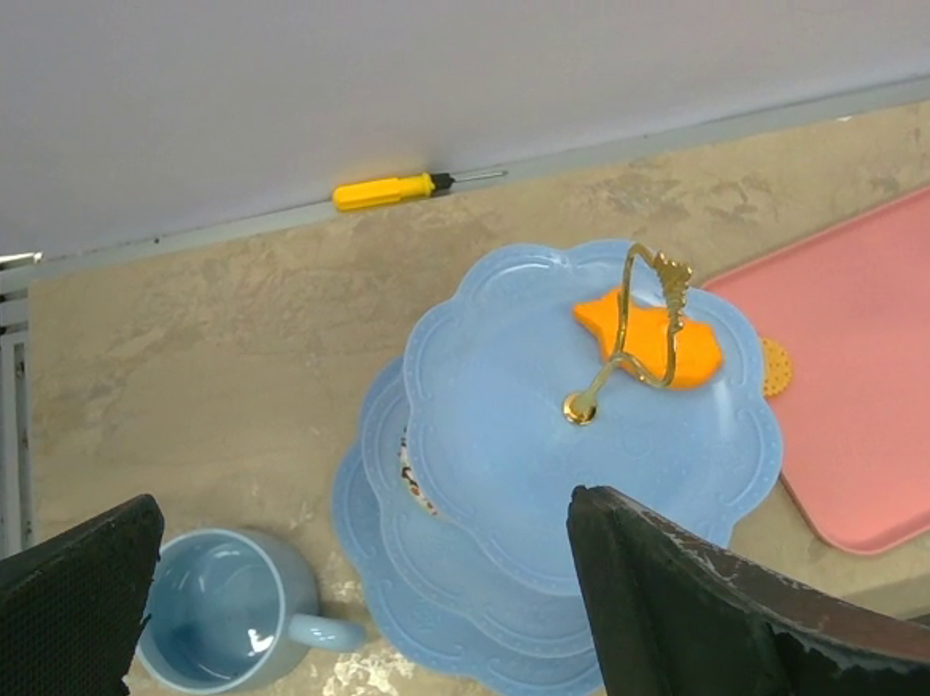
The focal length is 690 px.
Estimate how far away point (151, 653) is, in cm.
39.0
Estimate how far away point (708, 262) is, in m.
0.54
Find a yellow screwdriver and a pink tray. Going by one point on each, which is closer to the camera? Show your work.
Yellow screwdriver: pixel (356, 197), depth ≈ 56.8 cm
Pink tray: pixel (922, 332), depth ≈ 50.7 cm
Depths: 50.7 < 56.8
Closer to the camera: pink tray
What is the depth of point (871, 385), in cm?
49.6
